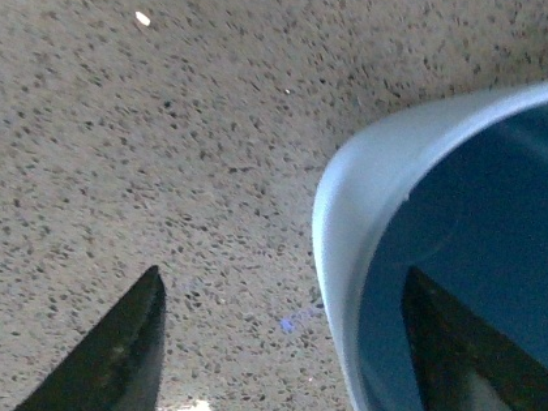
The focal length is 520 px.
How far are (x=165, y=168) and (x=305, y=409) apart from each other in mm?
102

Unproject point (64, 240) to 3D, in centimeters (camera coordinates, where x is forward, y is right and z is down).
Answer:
(18.0, -7.4, 1.3)

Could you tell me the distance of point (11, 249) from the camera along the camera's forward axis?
7.06 inches

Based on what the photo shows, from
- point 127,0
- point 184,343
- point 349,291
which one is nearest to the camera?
point 349,291

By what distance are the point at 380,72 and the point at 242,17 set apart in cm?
5.0

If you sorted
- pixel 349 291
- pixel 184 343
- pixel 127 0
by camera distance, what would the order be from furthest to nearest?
pixel 184 343 > pixel 127 0 > pixel 349 291

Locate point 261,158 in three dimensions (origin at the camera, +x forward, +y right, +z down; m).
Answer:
(0.180, -0.005, -0.016)

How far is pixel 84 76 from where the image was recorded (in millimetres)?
171

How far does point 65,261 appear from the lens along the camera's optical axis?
0.181m

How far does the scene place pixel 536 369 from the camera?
0.076 m

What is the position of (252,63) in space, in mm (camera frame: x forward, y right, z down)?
(175, -7, -48)

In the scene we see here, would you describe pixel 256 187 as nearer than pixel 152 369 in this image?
No

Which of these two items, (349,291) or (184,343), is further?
(184,343)

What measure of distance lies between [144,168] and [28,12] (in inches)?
2.61

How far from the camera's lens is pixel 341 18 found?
0.174 m

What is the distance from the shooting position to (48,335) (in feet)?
0.608

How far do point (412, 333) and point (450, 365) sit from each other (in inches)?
0.51

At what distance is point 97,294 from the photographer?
0.184 meters

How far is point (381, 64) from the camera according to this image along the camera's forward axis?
17.7cm

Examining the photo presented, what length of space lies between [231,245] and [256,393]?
56 millimetres

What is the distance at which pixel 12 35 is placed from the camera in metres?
0.167

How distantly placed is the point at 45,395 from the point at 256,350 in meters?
0.131
